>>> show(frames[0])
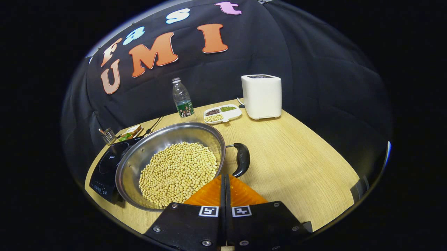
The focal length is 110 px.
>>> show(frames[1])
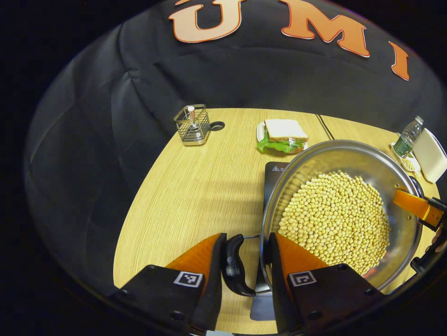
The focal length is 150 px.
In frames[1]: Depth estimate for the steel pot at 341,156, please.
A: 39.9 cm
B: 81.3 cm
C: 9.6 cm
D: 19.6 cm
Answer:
D
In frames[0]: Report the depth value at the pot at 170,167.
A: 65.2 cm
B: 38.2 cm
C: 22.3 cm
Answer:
C
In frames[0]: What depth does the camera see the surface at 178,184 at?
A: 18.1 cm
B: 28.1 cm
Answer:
A
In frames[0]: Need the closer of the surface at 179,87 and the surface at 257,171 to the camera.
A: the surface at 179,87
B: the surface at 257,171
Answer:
B
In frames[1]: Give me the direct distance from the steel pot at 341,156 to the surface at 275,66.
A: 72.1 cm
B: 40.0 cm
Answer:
B
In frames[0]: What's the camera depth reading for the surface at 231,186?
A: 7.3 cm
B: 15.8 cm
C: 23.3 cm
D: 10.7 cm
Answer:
D
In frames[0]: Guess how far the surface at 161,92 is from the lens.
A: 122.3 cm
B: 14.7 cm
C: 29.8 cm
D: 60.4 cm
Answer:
D
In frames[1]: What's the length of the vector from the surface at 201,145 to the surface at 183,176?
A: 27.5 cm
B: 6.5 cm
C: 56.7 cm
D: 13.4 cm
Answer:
D
